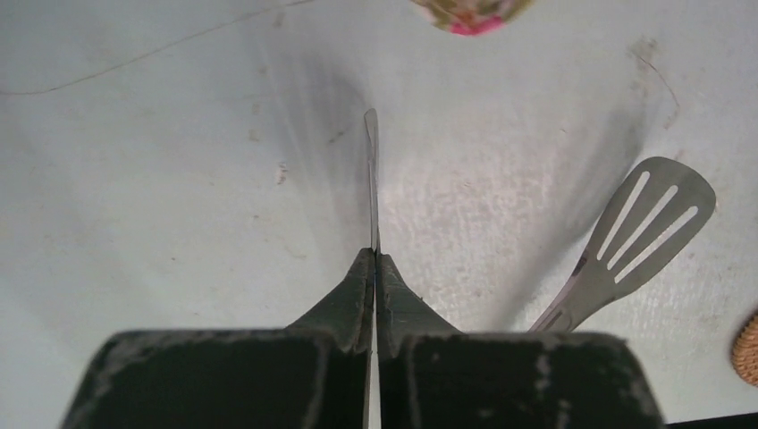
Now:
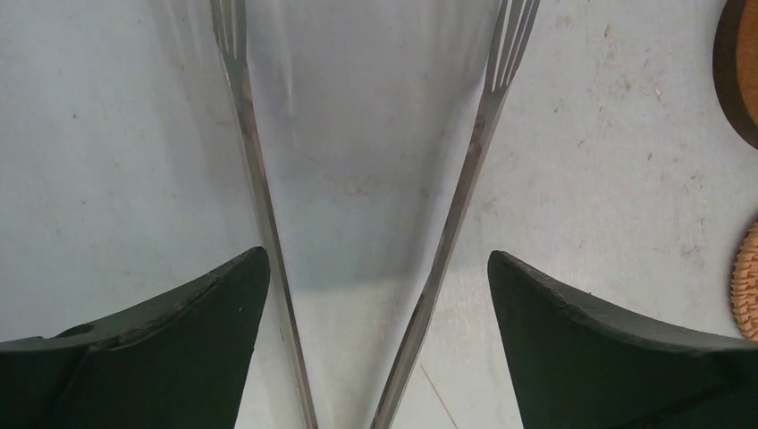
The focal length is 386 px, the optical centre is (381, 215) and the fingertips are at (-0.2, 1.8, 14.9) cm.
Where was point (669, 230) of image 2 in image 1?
[693, 305]
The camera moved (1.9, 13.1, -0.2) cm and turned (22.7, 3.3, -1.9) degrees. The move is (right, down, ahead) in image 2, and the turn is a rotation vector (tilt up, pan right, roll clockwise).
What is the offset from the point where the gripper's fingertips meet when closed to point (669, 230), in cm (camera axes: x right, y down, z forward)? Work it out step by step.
Same point in image 1: (693, 305)
Lens distortion: small
Corrected for the turn = (693, 305) rotated by (-22.7, -3.3, 1.9) degrees = (709, 496)
Shift in y = 496 − 230 = 266 px
Pixels from centre = 496 − 215 = 281 px
Depth = (focal length × move down − pixels from centre × move ahead) ÷ shift = (386 × 13.1 − 281 × (-0.2)) ÷ 266 = (5056.6 − (-56.2)) ÷ 266 = 5112.8 ÷ 266 = 19.2 cm
Right of the camera ≈ 14.5 cm
Down from the camera ≈ 0.7 cm
From the fingertips = (right, down, depth) − fingertips = (14.5, 0.7, 19.2) − (-0.2, 1.8, 14.9) = (14.7, -1.1, 4.3) cm
Between the fingers? no
